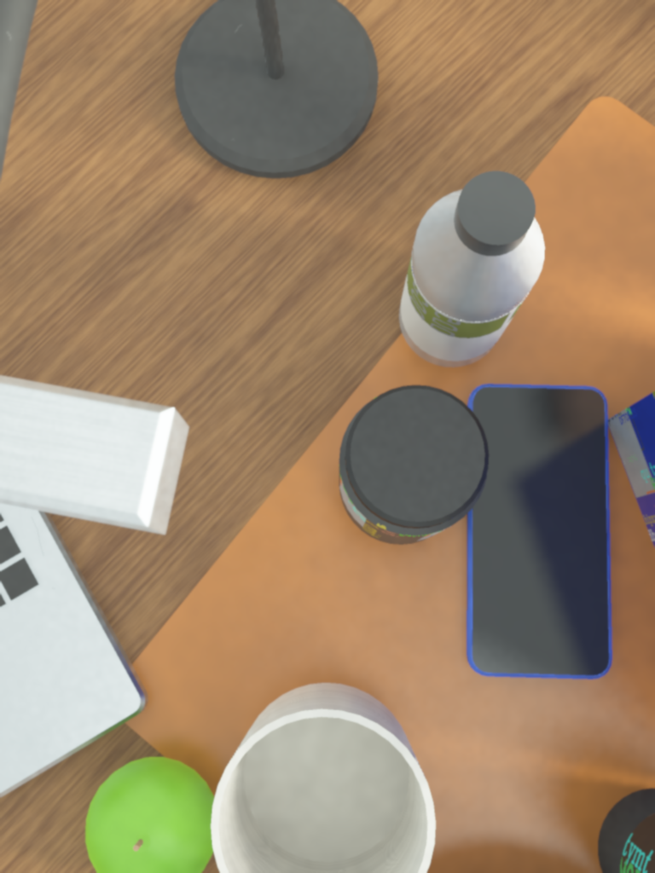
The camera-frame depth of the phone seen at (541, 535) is 19.6in.
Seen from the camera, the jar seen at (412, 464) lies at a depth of 15.5in.
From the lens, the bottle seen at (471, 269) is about 15.6in away.
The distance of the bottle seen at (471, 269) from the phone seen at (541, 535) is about 6.5in.
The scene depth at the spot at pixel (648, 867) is 16.2in.
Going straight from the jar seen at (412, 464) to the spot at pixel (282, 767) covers 7.5in.
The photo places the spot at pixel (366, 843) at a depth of 18.9in.
